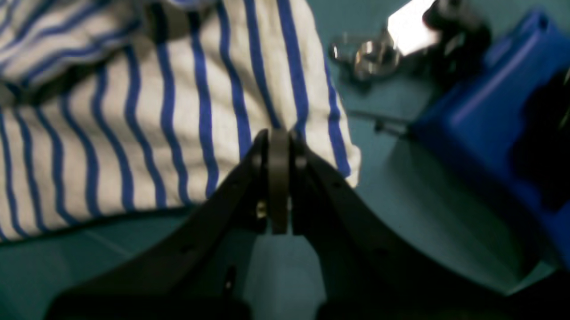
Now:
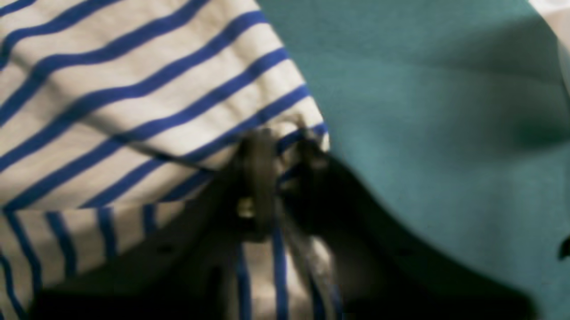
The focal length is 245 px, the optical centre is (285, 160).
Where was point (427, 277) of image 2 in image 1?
on the gripper
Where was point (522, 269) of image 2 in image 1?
out of view
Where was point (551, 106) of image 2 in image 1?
out of view
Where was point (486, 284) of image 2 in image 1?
on the gripper
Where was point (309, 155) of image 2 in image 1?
on the gripper
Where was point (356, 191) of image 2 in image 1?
on the gripper
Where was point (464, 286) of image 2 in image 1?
on the gripper
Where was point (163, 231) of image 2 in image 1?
on the gripper
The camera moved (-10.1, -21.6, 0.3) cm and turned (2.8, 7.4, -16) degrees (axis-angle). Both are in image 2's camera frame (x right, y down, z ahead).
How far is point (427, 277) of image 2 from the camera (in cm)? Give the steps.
In image 1: it moves with the camera, so can't triangulate
Estimated depth ≈ 4.8 cm
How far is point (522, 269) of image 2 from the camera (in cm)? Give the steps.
In image 1: out of view, so can't triangulate
Estimated depth ≈ 14.4 cm
